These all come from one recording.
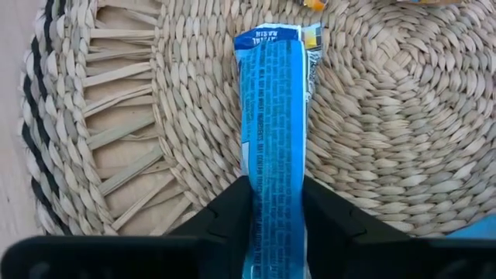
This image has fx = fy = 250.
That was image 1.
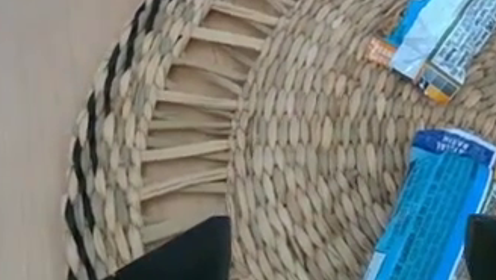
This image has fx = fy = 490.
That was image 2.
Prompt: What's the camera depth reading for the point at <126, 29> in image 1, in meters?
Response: 0.138

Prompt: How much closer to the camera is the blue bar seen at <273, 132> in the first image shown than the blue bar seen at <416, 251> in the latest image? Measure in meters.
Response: 0.064

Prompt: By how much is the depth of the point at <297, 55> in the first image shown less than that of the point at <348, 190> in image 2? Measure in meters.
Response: 0.091

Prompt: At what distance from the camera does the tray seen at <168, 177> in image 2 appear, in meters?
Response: 0.211

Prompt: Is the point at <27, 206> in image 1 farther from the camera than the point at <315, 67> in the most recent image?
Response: no

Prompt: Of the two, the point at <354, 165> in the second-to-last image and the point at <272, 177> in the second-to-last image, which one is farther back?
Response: point at <354, 165> in the second-to-last image

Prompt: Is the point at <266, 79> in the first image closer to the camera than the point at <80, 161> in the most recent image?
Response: yes

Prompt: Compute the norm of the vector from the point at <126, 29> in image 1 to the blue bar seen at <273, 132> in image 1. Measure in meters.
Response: 0.106

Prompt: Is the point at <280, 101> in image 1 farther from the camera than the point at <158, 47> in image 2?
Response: no

